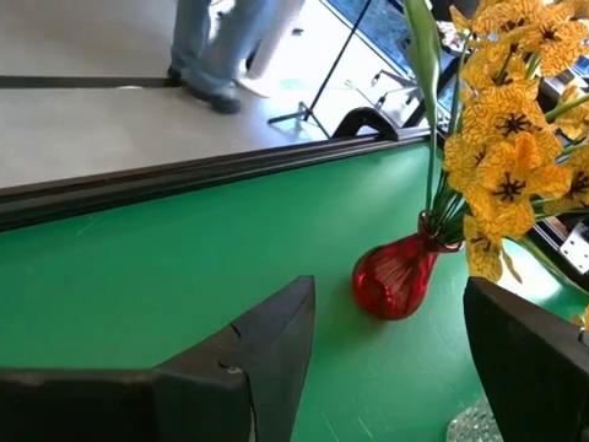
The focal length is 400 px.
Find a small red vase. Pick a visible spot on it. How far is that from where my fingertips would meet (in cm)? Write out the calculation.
Where the fingertips would meet: at (379, 294), depth ≈ 11.0 cm
Small red vase: at (392, 271), depth ≈ 33.6 cm
Forward = object depth − fingertip depth = 33.6 − 11.0 = 22.6 cm
Right of the fingertips ≈ 3.2 cm
Down from the fingertips ≈ 2.0 cm
Total distance = √(forward² + right² + down²) = √(22.6² + 3.2² + 2.0²) = 22.9 cm
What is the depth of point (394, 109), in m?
3.027
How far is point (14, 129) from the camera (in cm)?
132.8
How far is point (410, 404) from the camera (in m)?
0.321
